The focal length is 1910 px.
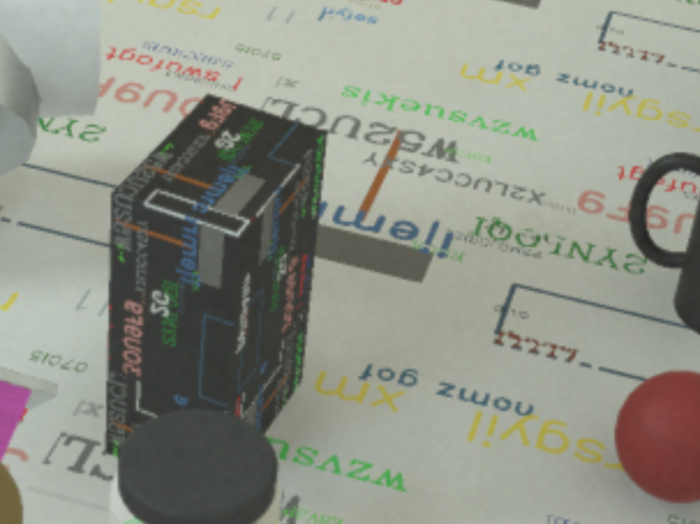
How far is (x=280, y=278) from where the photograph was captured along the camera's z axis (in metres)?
0.920

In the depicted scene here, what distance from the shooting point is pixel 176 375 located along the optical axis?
2.976 ft

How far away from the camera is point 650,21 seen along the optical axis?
136.2 cm

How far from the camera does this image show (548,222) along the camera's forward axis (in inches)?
45.38

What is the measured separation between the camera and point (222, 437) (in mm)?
802

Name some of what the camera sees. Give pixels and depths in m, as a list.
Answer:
- box (213, 268): 0.861 m
